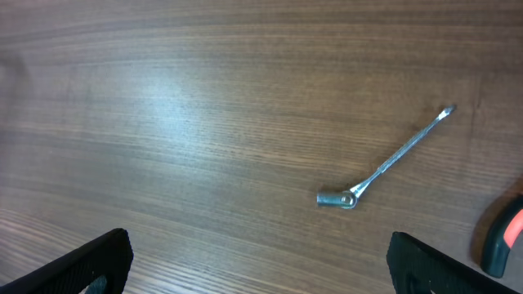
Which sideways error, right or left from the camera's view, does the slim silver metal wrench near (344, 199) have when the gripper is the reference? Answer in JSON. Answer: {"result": "right"}
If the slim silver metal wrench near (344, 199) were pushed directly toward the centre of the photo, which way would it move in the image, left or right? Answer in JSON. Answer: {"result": "left"}
